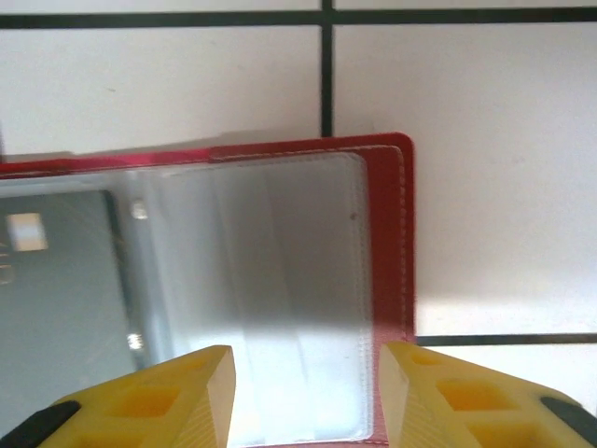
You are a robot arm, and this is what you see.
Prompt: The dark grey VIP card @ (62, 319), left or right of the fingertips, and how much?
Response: left 0.076 meters

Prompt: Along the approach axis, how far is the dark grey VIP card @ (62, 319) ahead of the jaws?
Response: 0.021 meters

